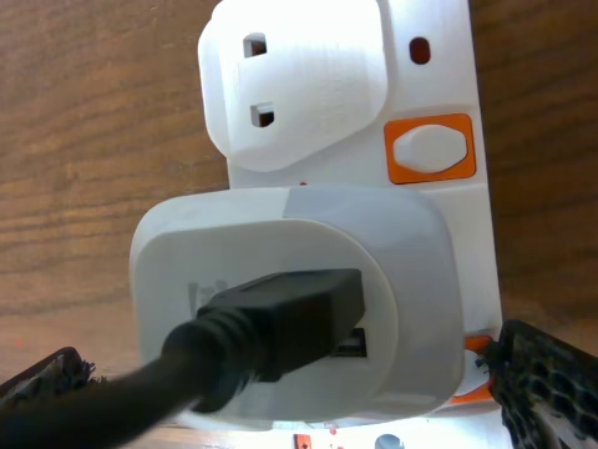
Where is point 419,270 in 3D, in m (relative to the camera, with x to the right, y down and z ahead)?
(0.020, 0.008, 0.070)

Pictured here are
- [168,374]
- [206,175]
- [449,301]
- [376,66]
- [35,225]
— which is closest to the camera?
[168,374]

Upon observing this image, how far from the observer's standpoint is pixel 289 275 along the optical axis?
6.9 cm

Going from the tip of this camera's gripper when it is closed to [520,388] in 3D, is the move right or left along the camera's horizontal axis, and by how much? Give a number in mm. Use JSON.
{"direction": "right", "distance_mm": 46}

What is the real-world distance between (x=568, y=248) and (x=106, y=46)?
0.552ft

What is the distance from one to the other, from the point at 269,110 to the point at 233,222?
0.039m

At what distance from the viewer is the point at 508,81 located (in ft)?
0.378

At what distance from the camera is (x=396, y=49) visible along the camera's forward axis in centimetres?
9.7

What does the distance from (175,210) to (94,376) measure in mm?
112

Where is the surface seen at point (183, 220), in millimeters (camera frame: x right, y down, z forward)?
(-23, -1, 81)

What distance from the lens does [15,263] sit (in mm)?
166

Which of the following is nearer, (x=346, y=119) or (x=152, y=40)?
(x=346, y=119)

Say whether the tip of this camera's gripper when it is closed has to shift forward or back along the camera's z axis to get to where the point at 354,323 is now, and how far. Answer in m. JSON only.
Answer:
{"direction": "back", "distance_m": 0.035}

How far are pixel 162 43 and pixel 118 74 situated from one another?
0.021 meters

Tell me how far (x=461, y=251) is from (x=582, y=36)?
0.067 m

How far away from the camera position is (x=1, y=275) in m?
0.168

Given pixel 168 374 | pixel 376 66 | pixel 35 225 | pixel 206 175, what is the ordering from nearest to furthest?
pixel 168 374
pixel 376 66
pixel 206 175
pixel 35 225

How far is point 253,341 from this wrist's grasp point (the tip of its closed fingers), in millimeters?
60

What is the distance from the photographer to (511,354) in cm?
8.5

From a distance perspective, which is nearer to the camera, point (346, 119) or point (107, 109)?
point (346, 119)

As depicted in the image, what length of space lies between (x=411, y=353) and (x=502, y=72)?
0.287 feet

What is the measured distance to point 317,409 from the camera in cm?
7.3

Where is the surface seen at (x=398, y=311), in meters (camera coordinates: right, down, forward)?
(0.016, 0.014, 0.069)

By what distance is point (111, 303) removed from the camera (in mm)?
154

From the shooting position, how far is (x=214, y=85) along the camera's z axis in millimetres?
104

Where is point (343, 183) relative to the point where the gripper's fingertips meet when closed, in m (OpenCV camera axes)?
(0.017, -0.044, 0.008)

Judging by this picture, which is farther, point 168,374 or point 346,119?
point 346,119
